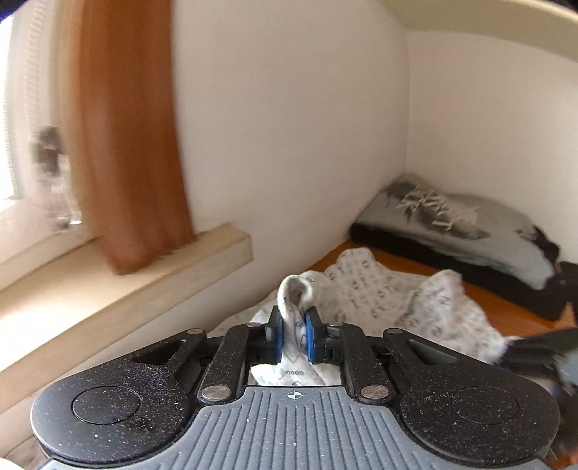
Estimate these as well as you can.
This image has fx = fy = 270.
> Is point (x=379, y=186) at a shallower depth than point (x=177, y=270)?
no
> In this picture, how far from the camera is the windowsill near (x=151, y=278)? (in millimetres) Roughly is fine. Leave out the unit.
163
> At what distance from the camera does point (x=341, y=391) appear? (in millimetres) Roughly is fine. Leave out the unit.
61
